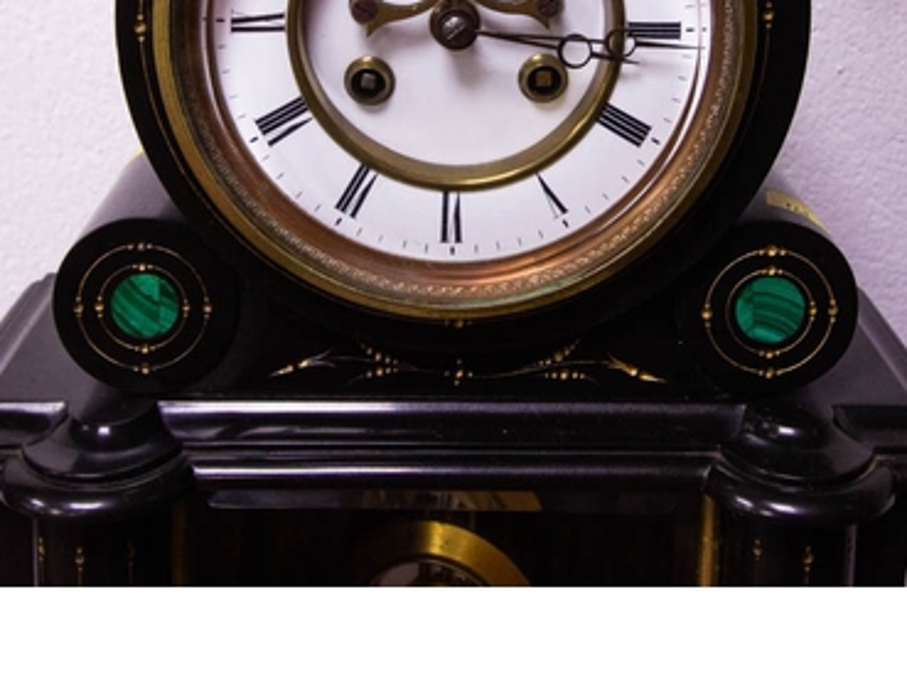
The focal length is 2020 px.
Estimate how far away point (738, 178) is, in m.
0.523
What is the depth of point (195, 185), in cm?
52.1
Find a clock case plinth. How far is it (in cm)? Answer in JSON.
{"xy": [443, 472], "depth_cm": 51.5}
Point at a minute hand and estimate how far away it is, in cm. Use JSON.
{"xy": [591, 45], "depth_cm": 52.1}
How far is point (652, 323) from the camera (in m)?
0.534
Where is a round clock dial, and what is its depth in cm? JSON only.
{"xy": [460, 1], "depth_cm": 51.9}
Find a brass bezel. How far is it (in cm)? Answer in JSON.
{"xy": [433, 168], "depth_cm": 52.8}
